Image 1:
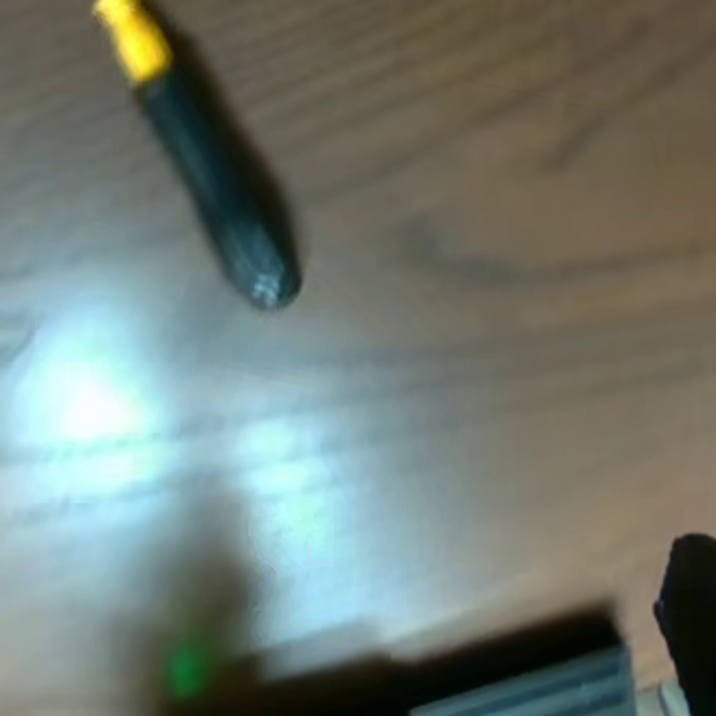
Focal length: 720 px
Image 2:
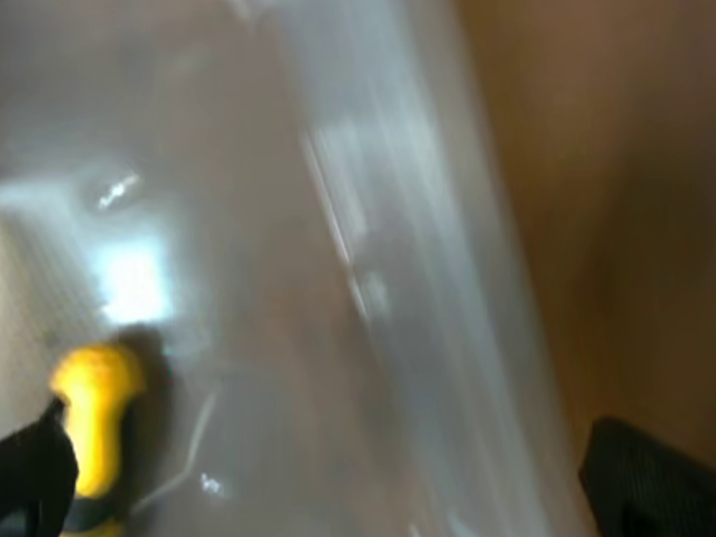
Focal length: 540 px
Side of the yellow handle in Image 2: left.
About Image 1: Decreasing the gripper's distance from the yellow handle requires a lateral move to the left.
